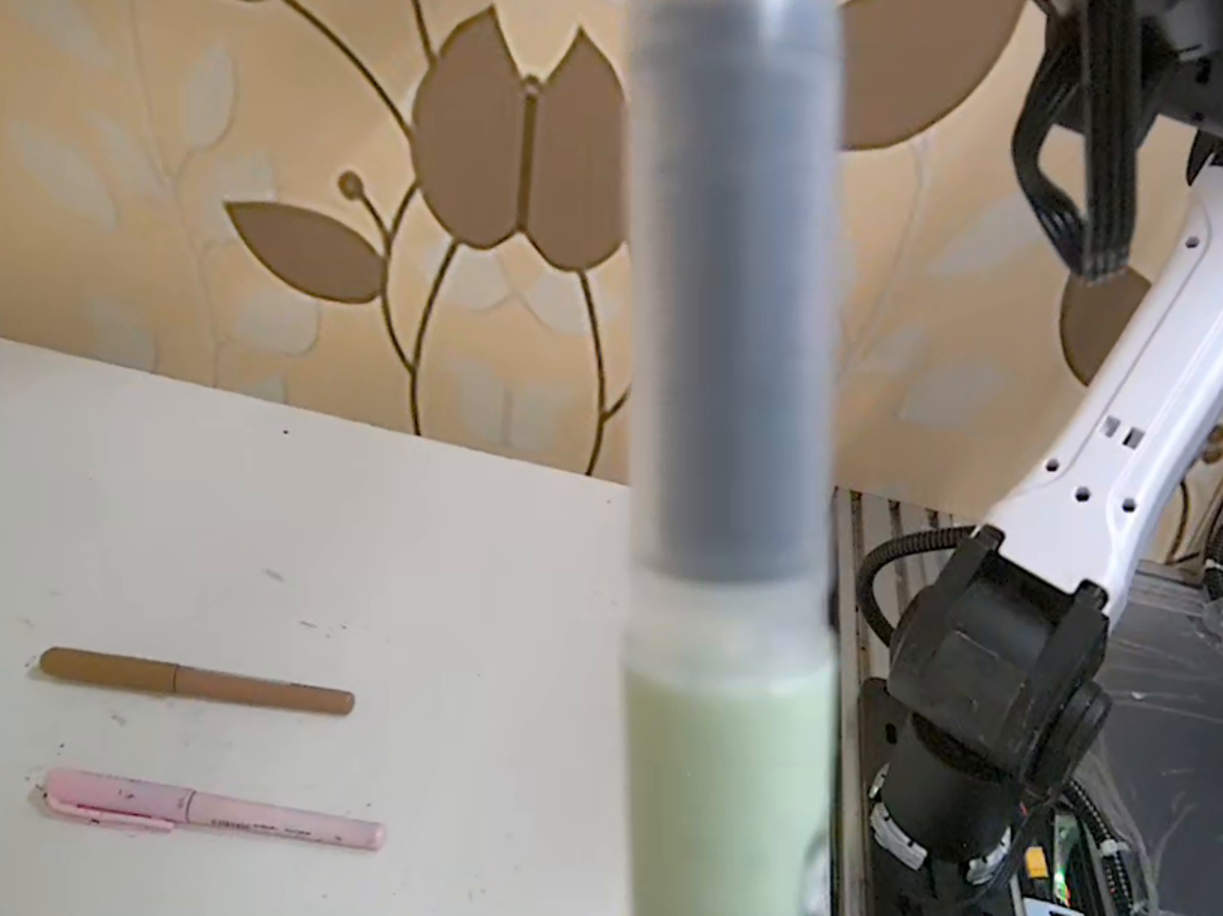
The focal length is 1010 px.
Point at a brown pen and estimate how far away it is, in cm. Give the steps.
Location: (78, 665)
Edge pixels: (40, 660), (352, 705)
Span in pixels = √((352 − 40)² + (705 − 660)²) = 315 px
True span ≈ 14.1 cm
Depth = focal length × true span / span in pixels = 1010 × 14.1 / 315 = 45.2 cm
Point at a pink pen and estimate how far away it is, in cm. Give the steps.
Location: (128, 803)
Edge pixels: (43, 790), (379, 843)
Span in pixels = √((379 − 43)² + (843 − 790)²) = 340 px
True span ≈ 13.8 cm
Depth = focal length × true span / span in pixels = 1010 × 13.8 / 340 = 41.0 cm
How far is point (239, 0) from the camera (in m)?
0.621
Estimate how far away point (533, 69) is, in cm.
62.8
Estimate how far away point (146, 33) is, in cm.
63.5
